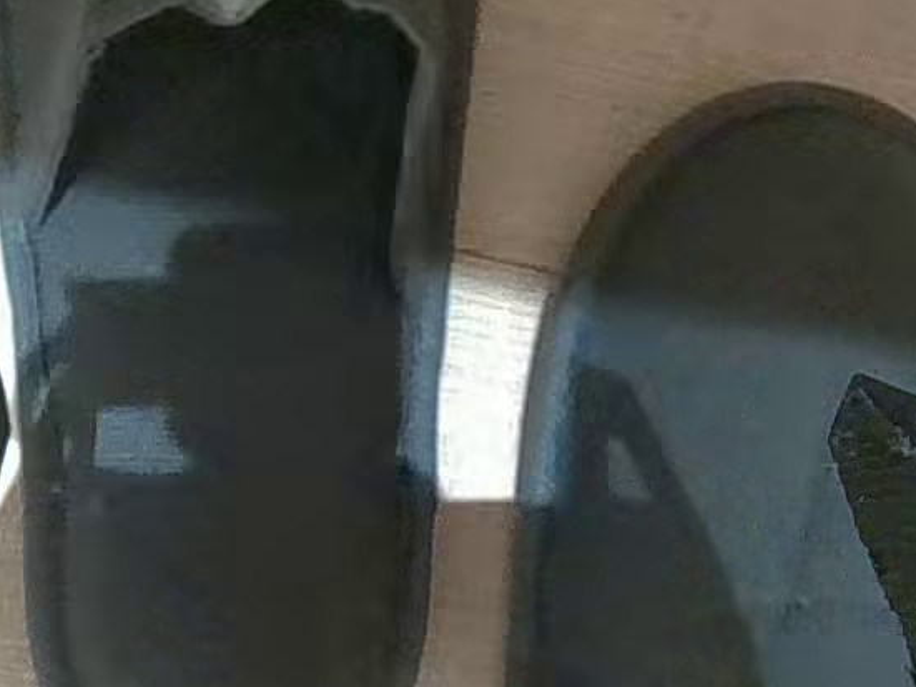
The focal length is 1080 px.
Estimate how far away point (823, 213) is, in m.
0.25
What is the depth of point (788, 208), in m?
0.25
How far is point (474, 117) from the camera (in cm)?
24.6
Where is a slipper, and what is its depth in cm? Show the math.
Pixel: (271, 408)
Opposite edges: (15, 317), (443, 317)
Size in the image = 443 − 15 = 428 px
Real size ≈ 9.0 cm
Distance from the camera = focal length × real size / size in the image = 1080 × 9.0 / 428 = 22.7 cm
